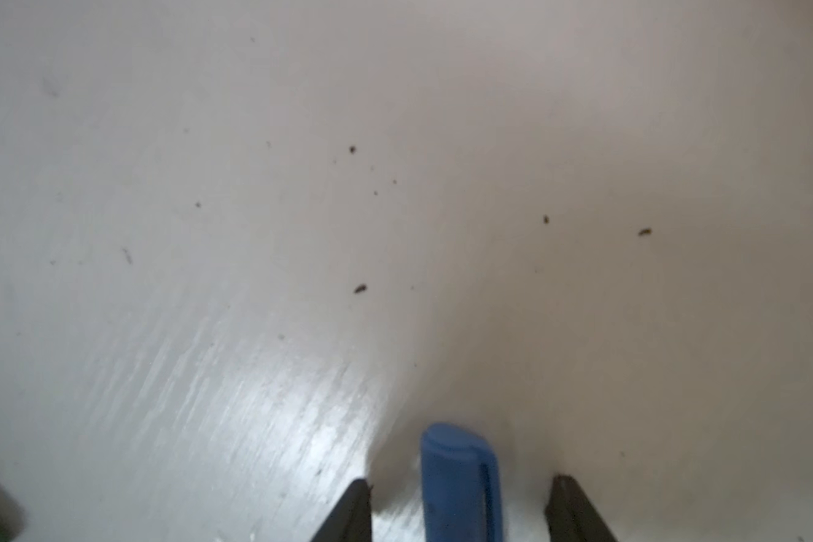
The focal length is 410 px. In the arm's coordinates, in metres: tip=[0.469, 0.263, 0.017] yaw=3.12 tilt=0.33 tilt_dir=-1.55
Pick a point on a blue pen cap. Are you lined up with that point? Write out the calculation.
Blue pen cap: pixel (459, 534)
Spot straight below the gripper: (456, 502)
Error right in the picture ≈ 0.000 m
Error up in the picture ≈ -0.003 m
Picture right, in the arm's axes = (cos(yaw), sin(yaw)) = (cos(3.12), sin(3.12)) = (-1.000, 0.022)
Picture up, in the arm's axes = (-sin(yaw), cos(yaw)) = (-0.022, -1.000)
Move = error right · picture right + error up · picture up = 0.000 · (-1.000, 0.022) + (-0.003) · (-0.022, -1.000) = (0.000, 0.003) m
Goal = tip + move = (0.469, 0.263) + (0.000, 0.003) = (0.469, 0.266) m
Length of the move = √(0.000² + 0.003²) = 0.003 m
Lined up (within 0.02 m)? 0.003 < 0.02, so yes
